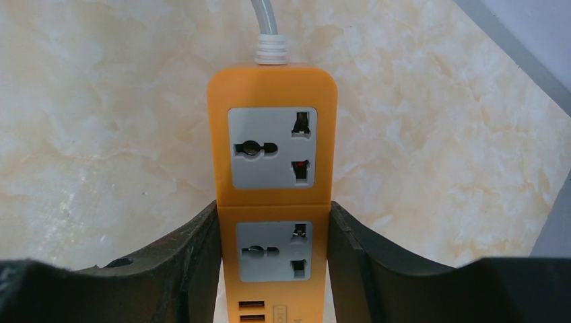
From where this photo was taken, how far away is the point at (169, 126)?
[A] 15.9 centimeters
[B] 10.9 centimeters
A
From where this photo was taken, how far away is the point at (271, 259)?
[A] 4.9 centimeters
[B] 7.9 centimeters
[C] 12.9 centimeters
C
From where this photo was taken, how far away is the point at (291, 176)?
[A] 24.7 centimeters
[B] 112.1 centimeters
[C] 52.6 centimeters
[D] 11.6 centimeters
D
